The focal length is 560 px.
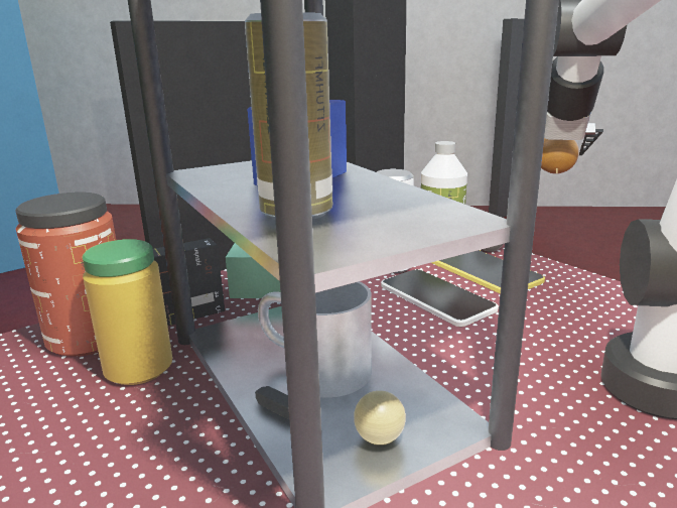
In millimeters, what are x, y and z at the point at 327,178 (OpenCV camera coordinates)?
(-7, -53, 395)

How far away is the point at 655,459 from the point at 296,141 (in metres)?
0.370

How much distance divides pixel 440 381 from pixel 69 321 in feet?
1.207

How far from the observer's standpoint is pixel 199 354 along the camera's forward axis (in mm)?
570

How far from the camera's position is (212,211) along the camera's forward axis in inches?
16.71

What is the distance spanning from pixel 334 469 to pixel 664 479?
24.1 cm

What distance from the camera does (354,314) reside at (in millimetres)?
470

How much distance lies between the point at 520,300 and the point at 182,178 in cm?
31.4

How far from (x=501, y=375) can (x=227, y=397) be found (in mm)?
240

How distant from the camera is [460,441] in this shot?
1.418ft

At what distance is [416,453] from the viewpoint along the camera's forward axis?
42.3 cm

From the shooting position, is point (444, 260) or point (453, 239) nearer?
point (453, 239)

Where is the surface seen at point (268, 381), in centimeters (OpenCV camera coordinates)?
(-6.4, 11.6, 51.7)

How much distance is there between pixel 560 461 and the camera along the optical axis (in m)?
0.424

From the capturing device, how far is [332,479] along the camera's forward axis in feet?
1.317

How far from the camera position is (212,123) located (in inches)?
75.82

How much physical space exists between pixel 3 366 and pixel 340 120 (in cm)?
41.3

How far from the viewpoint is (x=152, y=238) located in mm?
1910

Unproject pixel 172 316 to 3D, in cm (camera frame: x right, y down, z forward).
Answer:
(-18.6, 7.1, 64.3)
